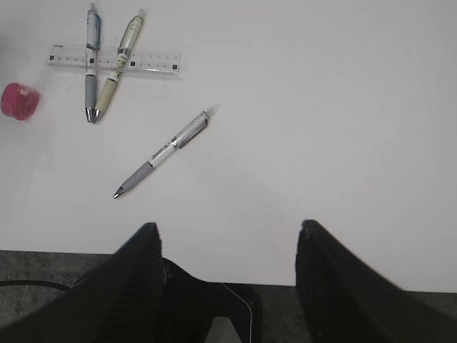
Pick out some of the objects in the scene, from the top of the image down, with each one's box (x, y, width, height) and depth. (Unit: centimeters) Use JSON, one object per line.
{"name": "pen", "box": [85, 3, 16, 119], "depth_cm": 42.1}
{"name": "pen", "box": [92, 9, 53, 114], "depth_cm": 41.6}
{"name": "clear plastic ruler", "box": [46, 44, 135, 30], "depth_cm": 41.8}
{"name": "pen", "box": [114, 106, 102, 93], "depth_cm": 39.0}

